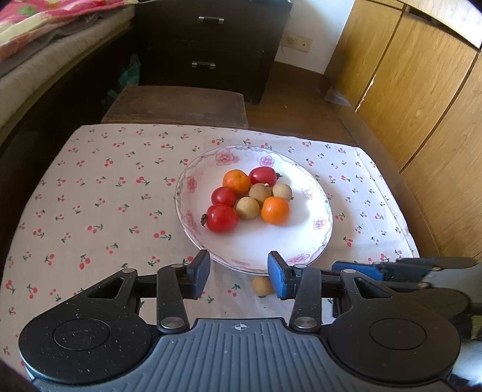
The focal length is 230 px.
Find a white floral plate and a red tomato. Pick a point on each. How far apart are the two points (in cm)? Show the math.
White floral plate: pixel (243, 249), depth ≈ 23.7 cm
Red tomato: pixel (223, 195), depth ≈ 24.8 cm
Difference in the image plane ≈ 6.2 cm
Depth difference = 24.8 - 23.7 = 1.1 cm
Distance = √(difference in the image plane² + depth difference²) = √(6.2² + 1.1²) = 6.3 cm
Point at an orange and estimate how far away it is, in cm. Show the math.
Position in the image: (275, 211)
Edge pixels: (261, 208), (289, 213)
Apparent size = √((289 - 261)² + (213 - 208)²) = 28 px
Actual size ≈ 3.2 cm
Depth = focal length × actual size / apparent size = 230 × 3.2 / 28 = 26.3 cm
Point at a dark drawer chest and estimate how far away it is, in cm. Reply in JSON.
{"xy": [210, 44], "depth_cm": 68.5}
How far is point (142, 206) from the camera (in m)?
0.250
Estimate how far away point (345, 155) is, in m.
0.398
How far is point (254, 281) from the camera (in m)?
0.209
